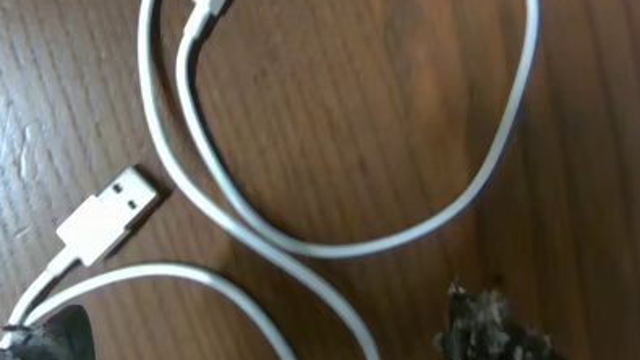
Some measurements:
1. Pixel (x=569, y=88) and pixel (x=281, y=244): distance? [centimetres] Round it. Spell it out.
Ten centimetres
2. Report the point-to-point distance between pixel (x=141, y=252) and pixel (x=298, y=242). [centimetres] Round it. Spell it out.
Four centimetres
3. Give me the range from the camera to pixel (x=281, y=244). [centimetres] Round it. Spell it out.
Fifteen centimetres
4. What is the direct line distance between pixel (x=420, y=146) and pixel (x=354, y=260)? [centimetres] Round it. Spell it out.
Four centimetres
